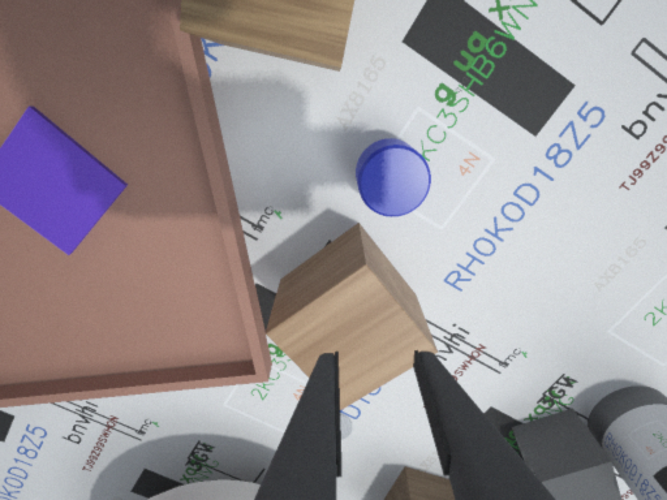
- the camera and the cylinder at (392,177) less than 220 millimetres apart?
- yep
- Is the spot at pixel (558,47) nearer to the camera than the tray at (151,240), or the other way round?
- the spot at pixel (558,47)
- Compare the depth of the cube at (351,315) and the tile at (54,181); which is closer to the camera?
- the cube
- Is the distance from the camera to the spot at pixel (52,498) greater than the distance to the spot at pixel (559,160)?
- yep
